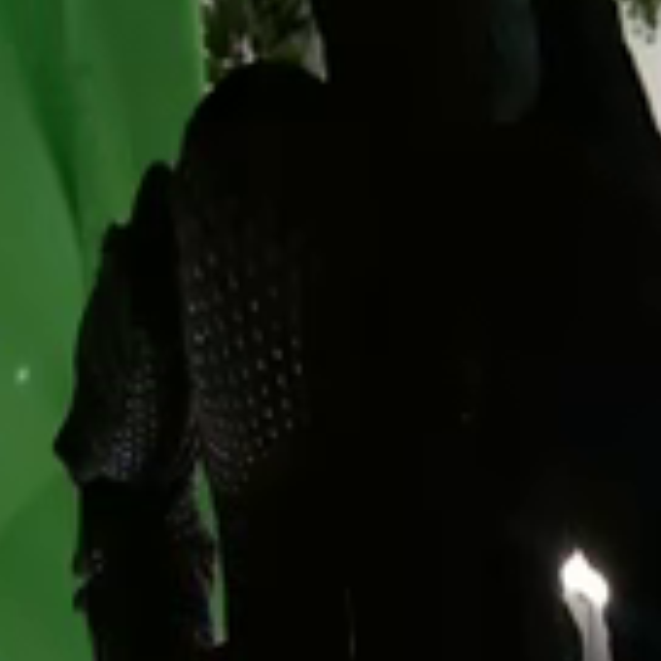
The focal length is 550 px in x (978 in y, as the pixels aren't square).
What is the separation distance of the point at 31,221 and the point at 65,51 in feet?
0.739

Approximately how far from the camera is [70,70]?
4.009ft

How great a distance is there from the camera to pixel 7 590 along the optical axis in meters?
1.201

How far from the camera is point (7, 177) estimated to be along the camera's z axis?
1.144 meters

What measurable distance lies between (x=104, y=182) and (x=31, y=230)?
0.173m

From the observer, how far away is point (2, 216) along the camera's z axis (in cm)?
114.2

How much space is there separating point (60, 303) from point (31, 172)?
0.561 feet

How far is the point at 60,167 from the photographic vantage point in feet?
3.992

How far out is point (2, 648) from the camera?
1197 millimetres

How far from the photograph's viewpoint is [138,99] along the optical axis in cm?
133.9

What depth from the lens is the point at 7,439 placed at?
1182 mm

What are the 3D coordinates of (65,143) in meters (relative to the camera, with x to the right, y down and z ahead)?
(-0.590, -0.234, 1.223)

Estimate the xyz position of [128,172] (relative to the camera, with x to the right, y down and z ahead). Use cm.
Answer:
(-48.7, -21.4, 132.8)

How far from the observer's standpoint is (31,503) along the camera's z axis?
122.8 centimetres

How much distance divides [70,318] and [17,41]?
34.7cm

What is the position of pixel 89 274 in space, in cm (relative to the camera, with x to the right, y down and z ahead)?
(-56.0, -7.3, 127.7)
